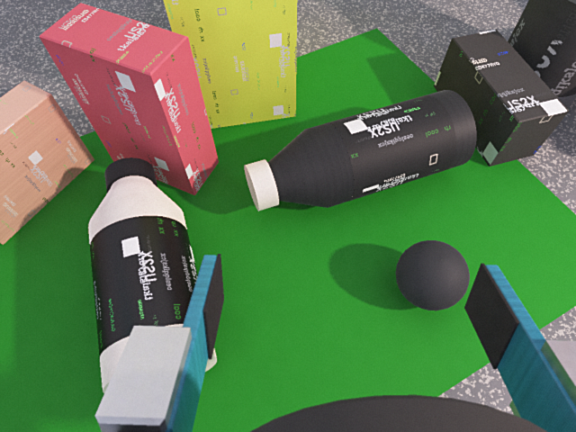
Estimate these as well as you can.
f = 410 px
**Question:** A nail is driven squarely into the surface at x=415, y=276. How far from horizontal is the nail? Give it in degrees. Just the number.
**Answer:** 40

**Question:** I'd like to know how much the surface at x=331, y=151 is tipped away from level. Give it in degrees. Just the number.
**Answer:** 19

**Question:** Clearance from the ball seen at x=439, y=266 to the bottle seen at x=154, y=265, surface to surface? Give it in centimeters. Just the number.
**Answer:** 10.7

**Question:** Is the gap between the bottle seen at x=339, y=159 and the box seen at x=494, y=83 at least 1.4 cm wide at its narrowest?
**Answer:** yes

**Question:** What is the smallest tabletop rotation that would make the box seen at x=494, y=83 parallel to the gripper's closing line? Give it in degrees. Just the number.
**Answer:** 72

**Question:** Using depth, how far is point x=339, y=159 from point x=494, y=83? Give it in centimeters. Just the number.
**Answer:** 12.8

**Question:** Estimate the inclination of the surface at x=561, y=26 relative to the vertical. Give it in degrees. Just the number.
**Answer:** 0

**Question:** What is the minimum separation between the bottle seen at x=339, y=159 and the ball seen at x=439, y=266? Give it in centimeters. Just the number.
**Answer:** 4.3

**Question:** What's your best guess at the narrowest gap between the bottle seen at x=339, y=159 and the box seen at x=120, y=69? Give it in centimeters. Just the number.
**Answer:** 3.3

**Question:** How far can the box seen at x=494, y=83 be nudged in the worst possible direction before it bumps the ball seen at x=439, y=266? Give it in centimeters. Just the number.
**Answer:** 9.2

